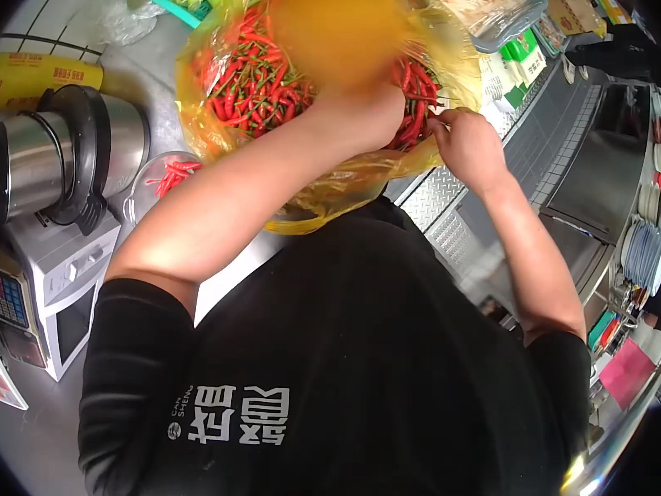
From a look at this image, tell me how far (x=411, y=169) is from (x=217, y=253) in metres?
0.256

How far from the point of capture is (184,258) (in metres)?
0.187

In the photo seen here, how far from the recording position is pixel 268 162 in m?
0.193

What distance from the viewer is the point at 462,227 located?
134.5cm

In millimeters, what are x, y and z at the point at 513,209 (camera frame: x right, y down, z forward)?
(215, -44, 238)

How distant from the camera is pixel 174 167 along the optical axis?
12.77 inches

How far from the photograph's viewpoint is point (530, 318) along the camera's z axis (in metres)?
0.237

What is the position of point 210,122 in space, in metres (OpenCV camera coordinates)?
(-0.142, -0.149, 0.251)

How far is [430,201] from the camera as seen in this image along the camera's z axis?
124.9cm

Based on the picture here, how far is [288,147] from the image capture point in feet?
0.640

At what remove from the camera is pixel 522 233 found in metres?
0.233

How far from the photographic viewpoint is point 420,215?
49.79 inches

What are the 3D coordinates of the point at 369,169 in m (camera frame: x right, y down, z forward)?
(0.049, -0.097, 0.302)
